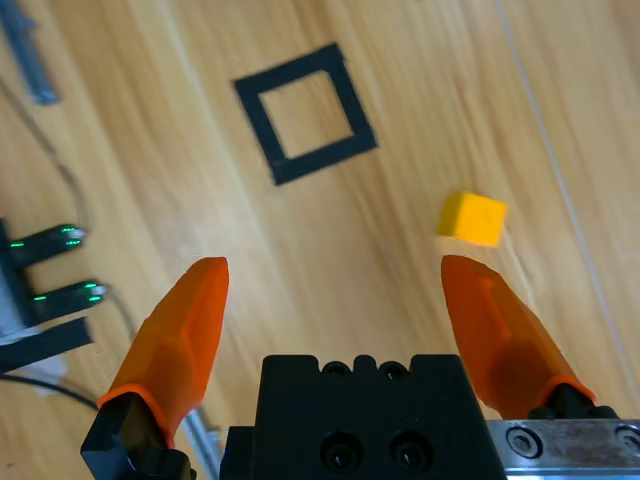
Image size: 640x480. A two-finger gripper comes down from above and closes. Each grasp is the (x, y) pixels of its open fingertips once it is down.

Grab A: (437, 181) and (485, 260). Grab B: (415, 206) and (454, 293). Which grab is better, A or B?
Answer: A

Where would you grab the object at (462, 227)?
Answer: [[451, 260], [476, 181]]

